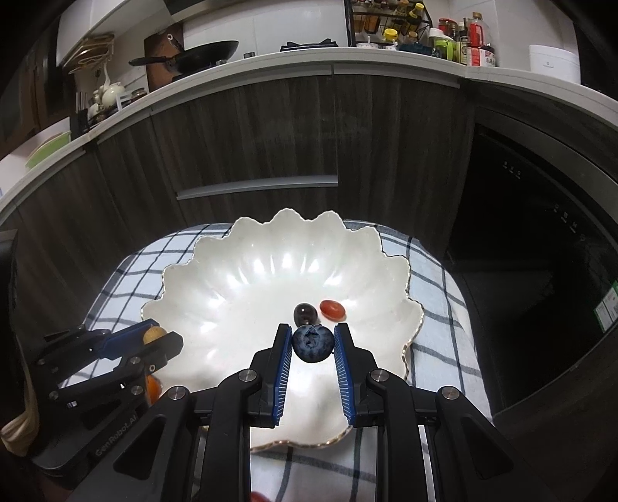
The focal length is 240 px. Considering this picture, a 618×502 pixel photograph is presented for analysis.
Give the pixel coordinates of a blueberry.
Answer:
(312, 343)

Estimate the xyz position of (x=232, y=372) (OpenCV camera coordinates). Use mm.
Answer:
(-84, 110, 221)

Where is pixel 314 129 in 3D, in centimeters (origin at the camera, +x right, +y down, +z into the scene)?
(0.4, -37.7, 58.1)

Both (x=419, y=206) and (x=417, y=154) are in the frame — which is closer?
(x=417, y=154)

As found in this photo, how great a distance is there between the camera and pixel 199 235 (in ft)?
1.357

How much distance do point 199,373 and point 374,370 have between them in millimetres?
209

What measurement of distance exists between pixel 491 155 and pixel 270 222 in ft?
1.811

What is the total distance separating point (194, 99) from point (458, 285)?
1.016 m

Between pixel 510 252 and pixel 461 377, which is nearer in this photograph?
pixel 461 377

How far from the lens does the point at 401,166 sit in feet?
2.065

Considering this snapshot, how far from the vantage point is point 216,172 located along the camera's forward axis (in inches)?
26.97

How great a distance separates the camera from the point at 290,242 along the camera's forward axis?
31.7 centimetres

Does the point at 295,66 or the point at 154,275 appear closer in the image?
the point at 154,275

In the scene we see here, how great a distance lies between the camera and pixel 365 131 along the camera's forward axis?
1.867 feet

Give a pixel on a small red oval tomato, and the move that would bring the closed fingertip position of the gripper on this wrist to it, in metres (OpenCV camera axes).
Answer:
(332, 310), offset (0.019, 0.010, 0.122)

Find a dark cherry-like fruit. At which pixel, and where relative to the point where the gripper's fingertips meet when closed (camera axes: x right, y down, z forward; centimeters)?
(305,313), offset (-0.9, 1.1, 11.0)

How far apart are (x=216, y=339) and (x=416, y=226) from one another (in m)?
0.735

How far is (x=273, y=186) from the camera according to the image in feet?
2.328

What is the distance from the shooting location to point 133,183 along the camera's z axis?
69.8cm

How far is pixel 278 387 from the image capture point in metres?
0.073
